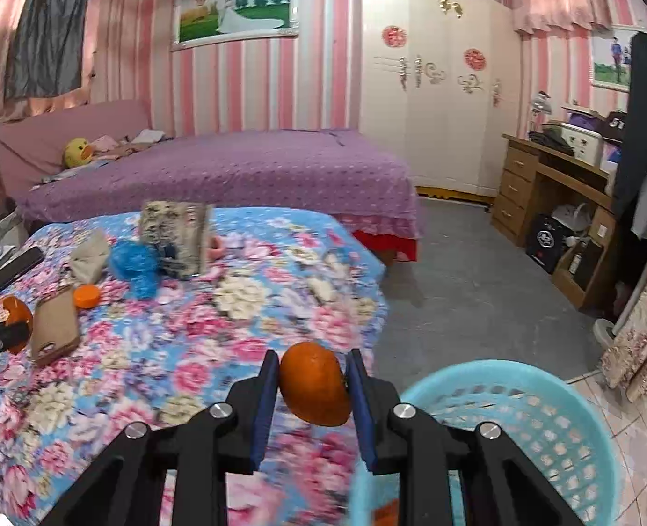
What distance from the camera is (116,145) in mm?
1831

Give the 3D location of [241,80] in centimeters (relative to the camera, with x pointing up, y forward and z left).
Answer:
(186.1, 240.6, 79.5)

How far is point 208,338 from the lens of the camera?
9.86 inches

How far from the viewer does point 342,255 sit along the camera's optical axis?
1.454 feet

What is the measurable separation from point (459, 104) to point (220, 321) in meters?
2.628

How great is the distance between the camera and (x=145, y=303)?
0.287 meters

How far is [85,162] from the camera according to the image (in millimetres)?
1428

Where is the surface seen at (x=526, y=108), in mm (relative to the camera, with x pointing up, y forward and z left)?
(1531, 1987, -1977)

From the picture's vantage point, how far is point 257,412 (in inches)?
3.02

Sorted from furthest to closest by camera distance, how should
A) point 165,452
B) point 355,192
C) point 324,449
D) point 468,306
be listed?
point 468,306 → point 355,192 → point 324,449 → point 165,452

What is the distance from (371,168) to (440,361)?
722mm

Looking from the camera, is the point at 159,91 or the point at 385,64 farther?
the point at 159,91

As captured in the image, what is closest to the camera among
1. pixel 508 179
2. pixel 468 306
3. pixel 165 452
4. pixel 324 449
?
pixel 165 452

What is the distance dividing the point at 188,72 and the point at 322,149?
89.32 inches

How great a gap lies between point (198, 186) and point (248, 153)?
0.332 meters

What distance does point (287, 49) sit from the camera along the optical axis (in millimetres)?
2274

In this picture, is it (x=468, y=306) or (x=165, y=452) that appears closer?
(x=165, y=452)

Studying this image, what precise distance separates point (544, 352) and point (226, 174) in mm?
1426

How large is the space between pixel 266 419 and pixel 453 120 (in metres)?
2.672

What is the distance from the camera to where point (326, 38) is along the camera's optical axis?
2226mm

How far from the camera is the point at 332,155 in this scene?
44.72 inches

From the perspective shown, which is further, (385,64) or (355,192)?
(385,64)

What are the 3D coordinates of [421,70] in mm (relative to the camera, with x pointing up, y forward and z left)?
(1602, 1909, -822)
